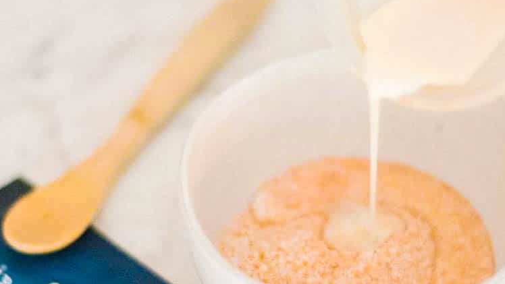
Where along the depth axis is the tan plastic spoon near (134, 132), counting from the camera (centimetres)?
60.3
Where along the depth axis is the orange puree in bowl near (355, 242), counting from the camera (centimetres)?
54.7
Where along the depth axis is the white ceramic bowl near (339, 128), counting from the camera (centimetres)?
58.7
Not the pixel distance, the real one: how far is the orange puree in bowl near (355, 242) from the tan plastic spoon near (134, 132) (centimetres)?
9.7
